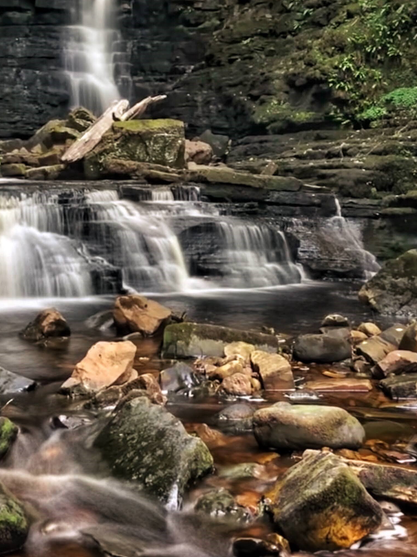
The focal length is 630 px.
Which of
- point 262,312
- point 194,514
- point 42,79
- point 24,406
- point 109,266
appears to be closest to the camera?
point 194,514

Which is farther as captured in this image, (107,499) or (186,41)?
(186,41)

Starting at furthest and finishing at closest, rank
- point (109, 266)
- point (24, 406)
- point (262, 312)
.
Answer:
point (109, 266), point (262, 312), point (24, 406)

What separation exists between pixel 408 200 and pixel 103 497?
8.60 m

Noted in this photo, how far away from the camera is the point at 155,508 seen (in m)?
3.25

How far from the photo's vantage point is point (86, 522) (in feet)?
10.3

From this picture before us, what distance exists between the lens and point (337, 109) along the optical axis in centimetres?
1637

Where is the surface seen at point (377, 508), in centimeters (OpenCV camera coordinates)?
(77, 104, 306)

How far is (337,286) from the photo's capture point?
33.9 feet

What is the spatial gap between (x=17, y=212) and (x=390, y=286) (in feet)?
19.0

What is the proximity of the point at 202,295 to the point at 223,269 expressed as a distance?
1.27 metres

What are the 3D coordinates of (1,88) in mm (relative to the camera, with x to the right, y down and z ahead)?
(-6796, -6215, 19988)

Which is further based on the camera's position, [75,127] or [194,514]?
[75,127]

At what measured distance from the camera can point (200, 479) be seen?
3492mm

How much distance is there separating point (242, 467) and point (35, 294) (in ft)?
20.5

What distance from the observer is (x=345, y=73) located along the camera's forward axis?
648 inches

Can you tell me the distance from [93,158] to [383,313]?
304 inches

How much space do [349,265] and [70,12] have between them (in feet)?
50.9

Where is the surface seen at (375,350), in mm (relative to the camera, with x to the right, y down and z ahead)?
(1425, 605, 5598)

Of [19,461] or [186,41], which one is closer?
[19,461]

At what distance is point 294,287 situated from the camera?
1047cm

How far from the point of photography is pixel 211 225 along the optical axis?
436 inches

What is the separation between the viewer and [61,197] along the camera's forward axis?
1074 cm
